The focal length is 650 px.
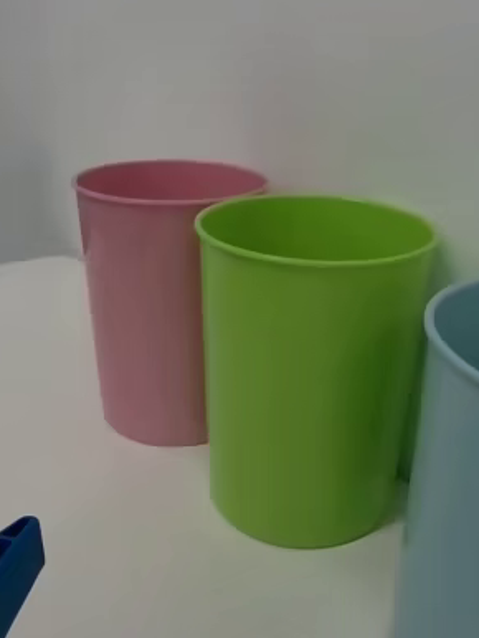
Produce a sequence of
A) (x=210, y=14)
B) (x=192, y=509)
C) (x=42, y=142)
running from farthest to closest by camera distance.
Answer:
(x=42, y=142) > (x=210, y=14) > (x=192, y=509)

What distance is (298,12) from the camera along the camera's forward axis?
526mm

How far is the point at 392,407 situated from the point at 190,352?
17.8 centimetres

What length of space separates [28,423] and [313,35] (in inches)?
16.41

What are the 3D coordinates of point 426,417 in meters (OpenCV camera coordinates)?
(0.089, 0.047, 0.302)

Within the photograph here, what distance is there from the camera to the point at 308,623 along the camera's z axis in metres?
0.401

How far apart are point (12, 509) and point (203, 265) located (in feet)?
0.800

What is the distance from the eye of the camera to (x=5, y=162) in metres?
1.142

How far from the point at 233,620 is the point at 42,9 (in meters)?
0.817

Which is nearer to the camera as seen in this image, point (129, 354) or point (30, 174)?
point (129, 354)

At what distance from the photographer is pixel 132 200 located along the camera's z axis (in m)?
0.489

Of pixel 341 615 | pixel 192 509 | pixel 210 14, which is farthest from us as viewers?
pixel 210 14

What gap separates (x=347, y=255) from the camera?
1.701 feet

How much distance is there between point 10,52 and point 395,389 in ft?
2.835

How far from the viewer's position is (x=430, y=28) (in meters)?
0.434

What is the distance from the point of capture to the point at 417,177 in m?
0.469

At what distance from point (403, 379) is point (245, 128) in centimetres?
30.3

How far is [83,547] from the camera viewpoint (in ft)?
1.515

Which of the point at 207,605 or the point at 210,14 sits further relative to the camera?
the point at 210,14

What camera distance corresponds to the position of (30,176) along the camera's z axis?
106.5 cm

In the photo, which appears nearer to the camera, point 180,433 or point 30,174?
point 180,433

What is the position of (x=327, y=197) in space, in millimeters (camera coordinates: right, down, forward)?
(70, -95, 514)

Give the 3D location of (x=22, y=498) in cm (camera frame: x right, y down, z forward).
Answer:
(-16.9, 14.0, 51.1)
